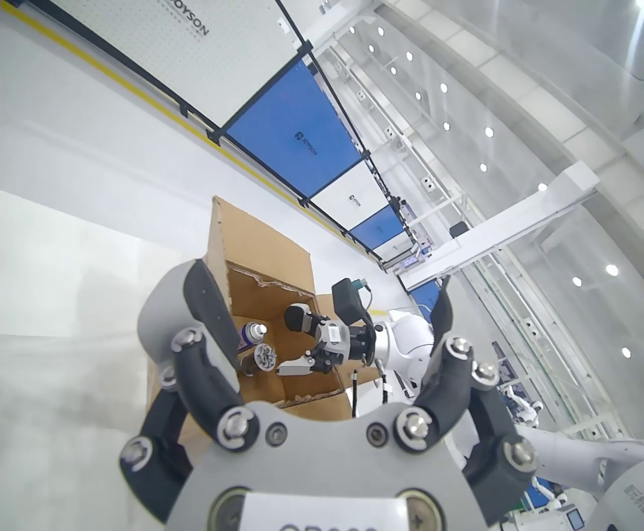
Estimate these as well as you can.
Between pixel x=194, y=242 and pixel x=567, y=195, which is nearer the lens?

pixel x=194, y=242

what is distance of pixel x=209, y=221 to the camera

roughly 1.59 metres

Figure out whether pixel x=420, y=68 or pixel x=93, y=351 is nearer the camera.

pixel x=93, y=351

